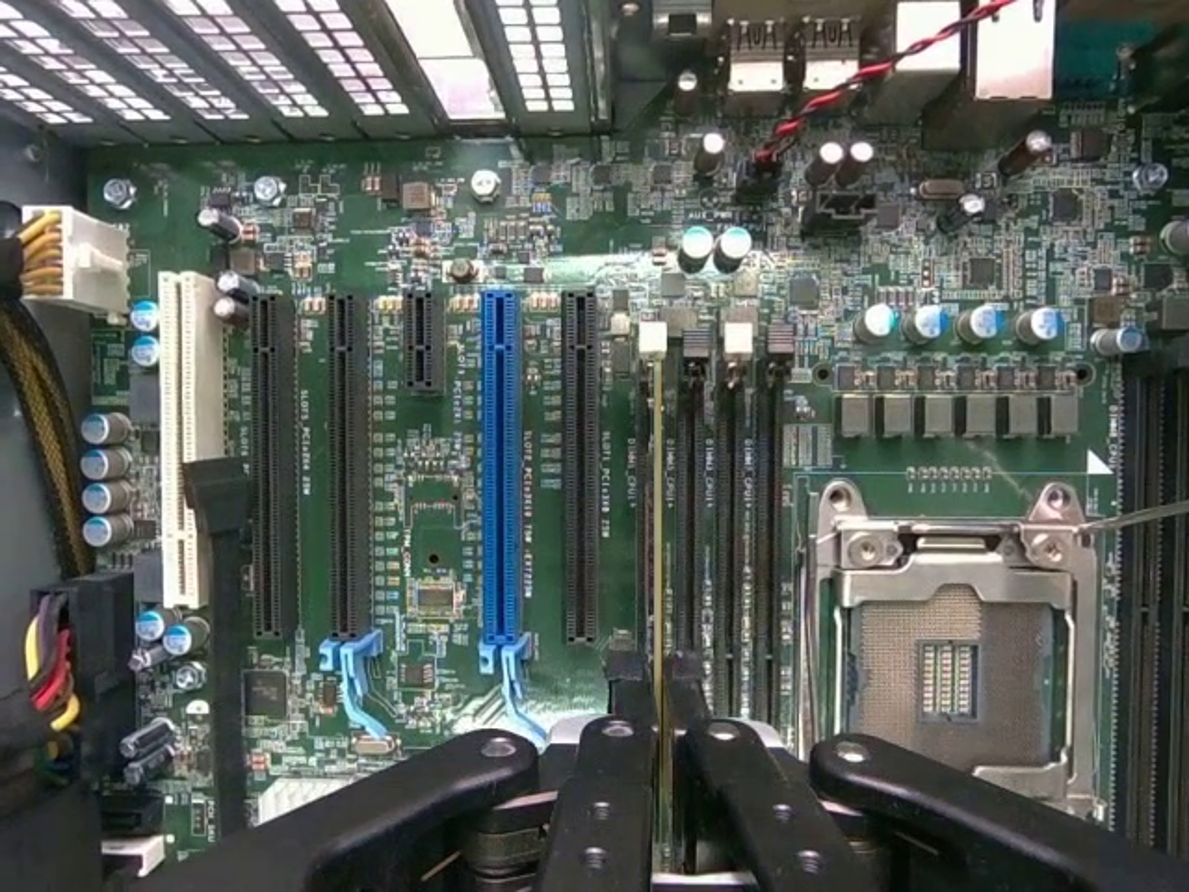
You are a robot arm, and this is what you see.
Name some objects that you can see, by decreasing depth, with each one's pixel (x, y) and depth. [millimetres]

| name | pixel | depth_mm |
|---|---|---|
| silver cylindrical capacitor | [190, 634] | 194 |
| silver cylindrical capacitor | [103, 497] | 194 |
| silver cylindrical capacitor | [104, 530] | 194 |
| silver cylindrical capacitor | [97, 463] | 193 |
| black expansion slot | [274, 389] | 193 |
| black expansion slot | [582, 446] | 192 |
| silver cylindrical capacitor | [223, 227] | 191 |
| black expansion slot | [348, 420] | 190 |
| blue expansion slot | [500, 318] | 189 |
| silver cylindrical capacitor | [697, 244] | 185 |
| white expansion slot | [192, 339] | 185 |
| silver cylindrical capacitor | [732, 246] | 185 |
| silver cylindrical capacitor | [874, 324] | 183 |
| silver cylindrical capacitor | [976, 326] | 182 |
| silver cylindrical capacitor | [1037, 326] | 181 |
| silver cylindrical capacitor | [1124, 341] | 181 |
| silver cylindrical capacitor | [829, 157] | 179 |
| silver cylindrical capacitor | [859, 157] | 179 |
| silver cylindrical capacitor | [968, 209] | 178 |
| silver cylindrical capacitor | [1035, 145] | 177 |

